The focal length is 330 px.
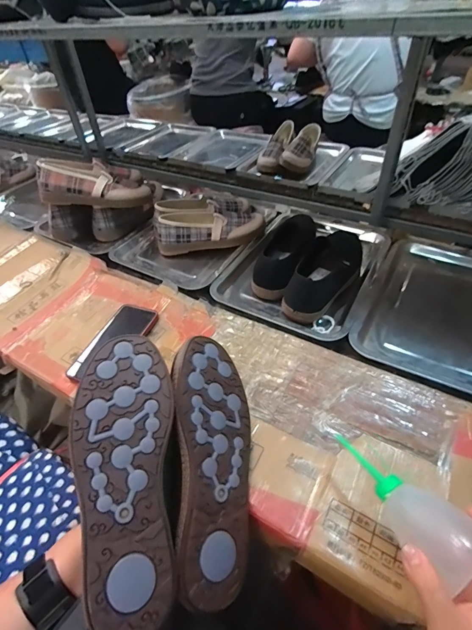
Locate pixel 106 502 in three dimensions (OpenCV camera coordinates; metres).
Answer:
(-0.120, 0.174, 0.310)

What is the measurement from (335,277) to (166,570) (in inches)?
19.13

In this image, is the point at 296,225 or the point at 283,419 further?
the point at 296,225

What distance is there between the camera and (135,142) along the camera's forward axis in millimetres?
1466

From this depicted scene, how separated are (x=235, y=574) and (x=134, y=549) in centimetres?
11.0

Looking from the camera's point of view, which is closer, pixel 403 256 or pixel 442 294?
pixel 442 294

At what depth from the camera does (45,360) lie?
0.57 metres

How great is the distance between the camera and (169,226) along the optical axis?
0.73m

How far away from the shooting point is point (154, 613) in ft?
0.94

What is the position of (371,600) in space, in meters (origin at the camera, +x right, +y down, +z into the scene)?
(0.136, 0.287, 0.334)

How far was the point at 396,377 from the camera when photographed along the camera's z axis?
49.1 centimetres

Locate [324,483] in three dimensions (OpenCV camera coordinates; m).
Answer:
(0.105, 0.200, 0.395)

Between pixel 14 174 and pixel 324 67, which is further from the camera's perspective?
pixel 324 67

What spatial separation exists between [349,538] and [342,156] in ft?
3.80

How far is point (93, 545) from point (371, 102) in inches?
71.73

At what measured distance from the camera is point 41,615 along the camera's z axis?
0.32 m

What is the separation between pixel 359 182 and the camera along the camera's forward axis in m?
1.00

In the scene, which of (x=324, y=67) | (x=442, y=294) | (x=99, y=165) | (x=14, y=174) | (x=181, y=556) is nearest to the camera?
(x=181, y=556)

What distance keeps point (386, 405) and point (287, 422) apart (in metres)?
0.14

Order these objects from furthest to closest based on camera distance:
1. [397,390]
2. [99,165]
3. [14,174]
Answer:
[14,174], [99,165], [397,390]

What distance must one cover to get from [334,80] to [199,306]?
58.27 inches

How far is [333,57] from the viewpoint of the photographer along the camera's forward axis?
1453 mm

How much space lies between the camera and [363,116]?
1.55m
